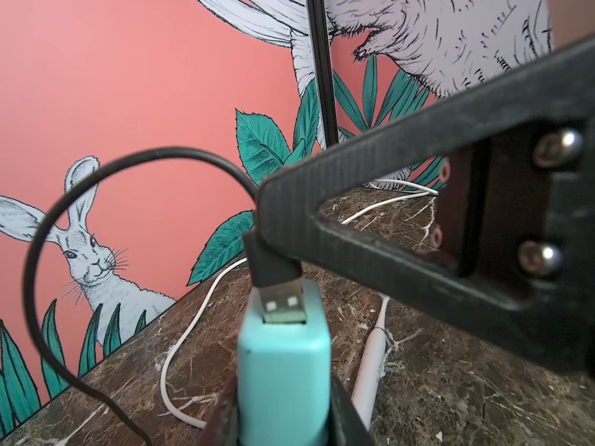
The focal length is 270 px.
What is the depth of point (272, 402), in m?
0.072
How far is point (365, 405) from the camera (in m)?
0.293
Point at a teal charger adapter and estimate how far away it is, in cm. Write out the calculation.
Position in the image: (283, 359)
Opposite edges: (237, 379), (330, 379)
Apparent size = 330 − 237 = 93 px
Real size ≈ 2.5 cm
Depth = focal length × real size / apparent size = 270 × 2.5 / 93 = 7.3 cm
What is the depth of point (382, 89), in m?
0.682
